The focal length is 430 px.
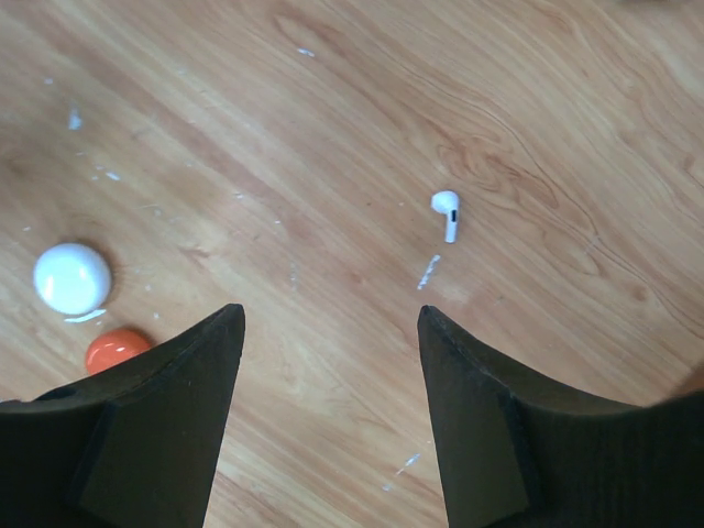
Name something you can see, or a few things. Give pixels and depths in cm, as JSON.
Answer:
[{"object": "white puck", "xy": [72, 278], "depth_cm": 28.2}, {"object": "loose earbud", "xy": [446, 212], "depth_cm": 26.6}]

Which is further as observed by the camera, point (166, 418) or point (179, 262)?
point (179, 262)

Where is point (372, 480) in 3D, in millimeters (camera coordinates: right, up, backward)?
(18, -165, -321)

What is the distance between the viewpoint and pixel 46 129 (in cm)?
28.3

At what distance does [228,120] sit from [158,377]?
22.0cm

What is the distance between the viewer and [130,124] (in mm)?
277

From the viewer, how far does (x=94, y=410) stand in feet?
0.206

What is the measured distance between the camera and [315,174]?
0.274 m

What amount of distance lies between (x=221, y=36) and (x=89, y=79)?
3.64 inches

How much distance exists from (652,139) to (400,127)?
0.488 ft

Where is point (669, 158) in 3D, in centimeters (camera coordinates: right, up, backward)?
(19.1, 6.1, -25.2)

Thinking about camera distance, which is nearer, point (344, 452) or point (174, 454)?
point (174, 454)

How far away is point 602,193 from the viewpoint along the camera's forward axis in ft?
0.853

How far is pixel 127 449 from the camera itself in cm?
7.2

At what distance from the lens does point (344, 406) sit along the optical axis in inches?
12.18

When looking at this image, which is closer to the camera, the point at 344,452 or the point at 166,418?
the point at 166,418

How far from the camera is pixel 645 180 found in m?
0.256

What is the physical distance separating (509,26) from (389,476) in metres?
0.312
